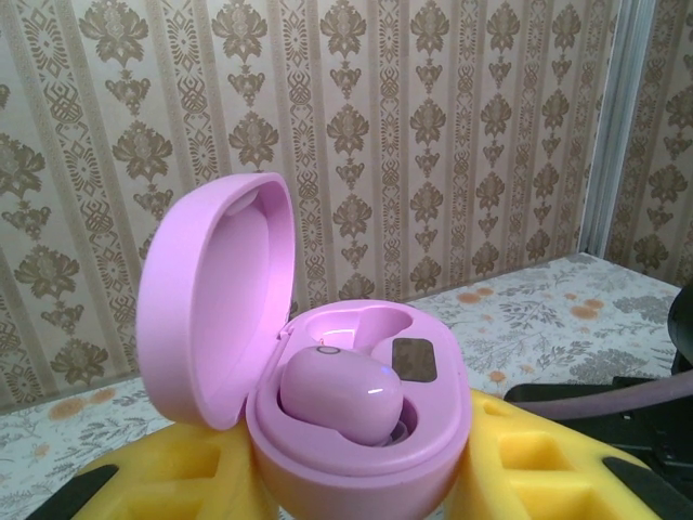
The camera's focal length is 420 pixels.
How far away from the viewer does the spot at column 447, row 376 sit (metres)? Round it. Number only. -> 0.08
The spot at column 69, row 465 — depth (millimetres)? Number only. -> 447
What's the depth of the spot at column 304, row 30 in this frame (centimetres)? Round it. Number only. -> 56
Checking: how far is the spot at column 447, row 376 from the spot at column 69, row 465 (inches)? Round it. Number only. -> 21
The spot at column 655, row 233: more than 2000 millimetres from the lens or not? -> No
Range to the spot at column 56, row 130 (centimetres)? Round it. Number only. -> 49
